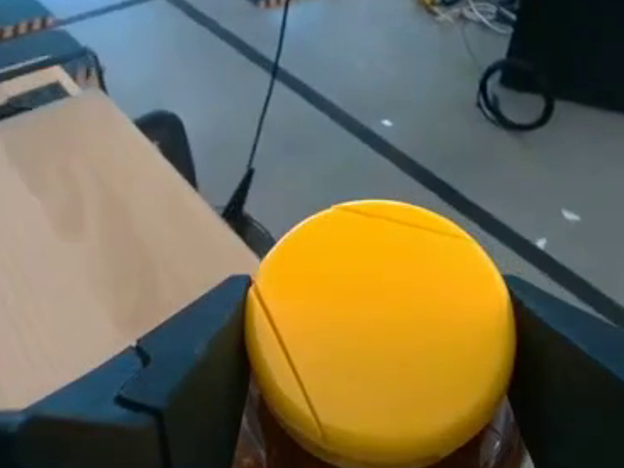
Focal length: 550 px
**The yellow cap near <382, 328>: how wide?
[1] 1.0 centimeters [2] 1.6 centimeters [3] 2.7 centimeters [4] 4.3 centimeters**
4

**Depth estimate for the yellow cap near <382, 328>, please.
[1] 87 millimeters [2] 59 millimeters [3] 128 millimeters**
1

